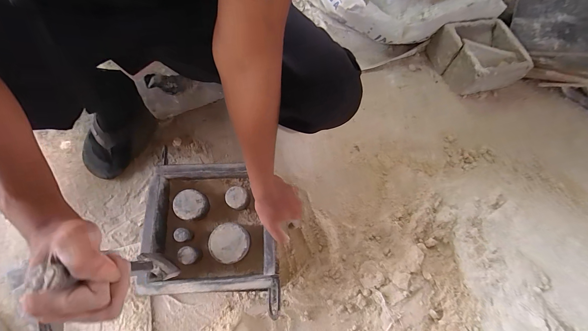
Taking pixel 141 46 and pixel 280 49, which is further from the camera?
pixel 141 46

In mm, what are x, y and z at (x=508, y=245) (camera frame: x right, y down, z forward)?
(441, 165, 518)

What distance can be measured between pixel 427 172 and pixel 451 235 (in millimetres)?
162

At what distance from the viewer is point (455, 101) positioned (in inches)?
29.47

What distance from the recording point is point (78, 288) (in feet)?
0.699

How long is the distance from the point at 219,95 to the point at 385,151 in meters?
0.470

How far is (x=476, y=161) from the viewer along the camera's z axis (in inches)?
26.18

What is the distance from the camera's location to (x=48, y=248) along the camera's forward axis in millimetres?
217

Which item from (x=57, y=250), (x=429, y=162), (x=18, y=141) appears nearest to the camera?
(x=57, y=250)

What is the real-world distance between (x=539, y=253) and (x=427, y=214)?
0.201 metres

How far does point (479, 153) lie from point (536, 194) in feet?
0.495

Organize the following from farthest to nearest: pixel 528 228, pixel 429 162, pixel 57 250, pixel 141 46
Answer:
pixel 429 162, pixel 528 228, pixel 141 46, pixel 57 250

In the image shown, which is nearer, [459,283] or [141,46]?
[141,46]

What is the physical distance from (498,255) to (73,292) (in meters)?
0.680

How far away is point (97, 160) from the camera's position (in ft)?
1.983

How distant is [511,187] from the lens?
61.7cm

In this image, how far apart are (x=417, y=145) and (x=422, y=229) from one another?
23.0 centimetres

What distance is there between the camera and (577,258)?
19.15 inches

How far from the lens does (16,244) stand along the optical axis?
0.558m

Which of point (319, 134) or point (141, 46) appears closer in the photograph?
point (141, 46)

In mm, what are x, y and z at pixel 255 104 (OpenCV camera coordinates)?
(-46, -73, 303)

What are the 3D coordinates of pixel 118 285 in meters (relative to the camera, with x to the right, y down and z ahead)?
(-0.167, 0.114, 0.238)

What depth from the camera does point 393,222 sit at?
0.596 metres
